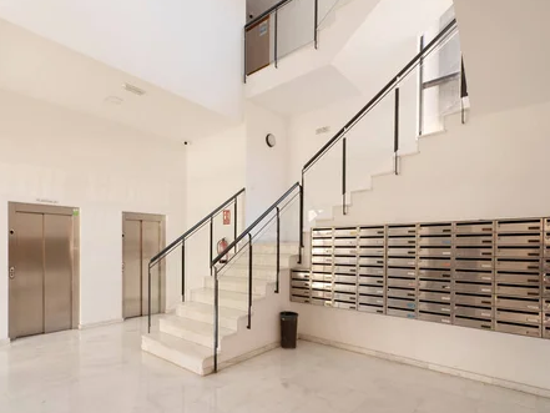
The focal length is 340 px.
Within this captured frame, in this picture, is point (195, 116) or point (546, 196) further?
point (195, 116)

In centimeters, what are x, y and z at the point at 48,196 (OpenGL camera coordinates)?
(-353, 15, -494)

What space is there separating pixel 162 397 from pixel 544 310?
3.58 meters

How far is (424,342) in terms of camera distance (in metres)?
3.93

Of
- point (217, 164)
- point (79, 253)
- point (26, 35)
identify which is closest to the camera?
point (26, 35)

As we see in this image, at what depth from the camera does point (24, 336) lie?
4630 millimetres

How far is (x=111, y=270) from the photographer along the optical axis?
18.6 ft

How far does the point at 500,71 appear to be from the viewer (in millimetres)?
2873

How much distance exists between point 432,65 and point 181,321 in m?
4.67

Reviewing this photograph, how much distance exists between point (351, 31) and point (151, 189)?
13.9 feet

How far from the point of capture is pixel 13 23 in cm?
314

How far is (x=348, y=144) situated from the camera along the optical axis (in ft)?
17.7

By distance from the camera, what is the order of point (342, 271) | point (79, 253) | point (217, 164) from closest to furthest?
point (342, 271)
point (79, 253)
point (217, 164)

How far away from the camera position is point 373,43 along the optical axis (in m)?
5.05

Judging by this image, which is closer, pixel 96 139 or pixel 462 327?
pixel 462 327

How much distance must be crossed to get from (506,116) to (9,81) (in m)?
5.93

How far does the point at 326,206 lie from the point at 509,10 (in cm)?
407

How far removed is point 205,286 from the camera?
16.8ft

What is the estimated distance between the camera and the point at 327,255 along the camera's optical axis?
14.9ft

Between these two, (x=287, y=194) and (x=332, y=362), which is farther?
(x=287, y=194)

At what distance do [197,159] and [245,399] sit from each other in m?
4.88

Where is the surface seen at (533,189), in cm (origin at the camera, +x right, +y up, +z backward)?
(243, 15, -344)

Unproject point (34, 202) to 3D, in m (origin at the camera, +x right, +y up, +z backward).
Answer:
(-3.65, 0.05, -4.79)
